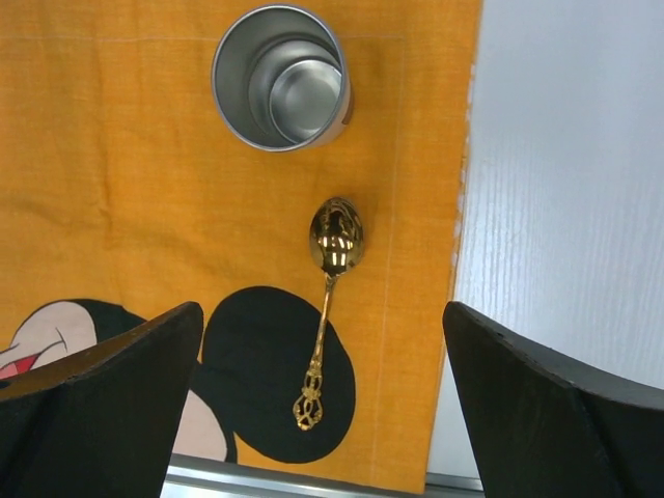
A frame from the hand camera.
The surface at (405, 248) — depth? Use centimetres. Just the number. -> 30.9
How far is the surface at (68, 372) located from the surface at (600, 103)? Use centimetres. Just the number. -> 32.5
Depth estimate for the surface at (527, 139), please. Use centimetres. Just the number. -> 28.2
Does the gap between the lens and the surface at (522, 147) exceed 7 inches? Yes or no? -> yes
